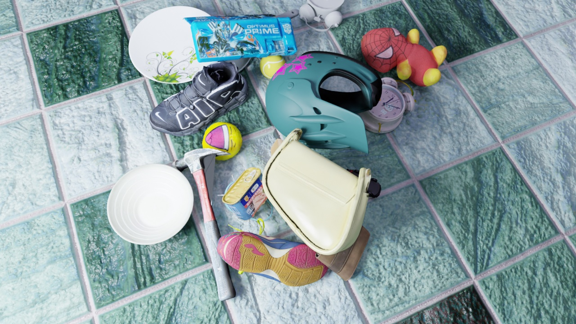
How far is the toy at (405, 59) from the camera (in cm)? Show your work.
Edge pixels: (362, 36), (441, 63)
Real size ~ 21.2 cm
Size in pixels = sqrt((441 - 362)**2 + (63 - 36)**2) = 83 px
Focal length ~ 410 px
Distance = focal length * real size / size in pixels = 410 * 21.2 / 83 = 104.7 cm
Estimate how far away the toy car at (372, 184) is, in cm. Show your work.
Edge pixels: (353, 169), (376, 197)
Real size ~ 8.4 cm
Size in pixels = sqrt((376 - 353)**2 + (197 - 169)**2) = 36 px
Distance = focal length * real size / size in pixels = 410 * 8.4 / 36 = 95.7 cm
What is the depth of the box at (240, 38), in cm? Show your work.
Edge pixels: (192, 40), (293, 34)
Real size ~ 24.1 cm
Size in pixels = sqrt((293 - 192)**2 + (40 - 34)**2) = 101 px
Distance = focal length * real size / size in pixels = 410 * 24.1 / 101 = 97.8 cm
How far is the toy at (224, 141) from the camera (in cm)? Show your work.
Edge pixels: (202, 141), (242, 141)
Real size ~ 9.4 cm
Size in pixels = 242 - 202 = 40 px
Distance = focal length * real size / size in pixels = 410 * 9.4 / 40 = 96.3 cm
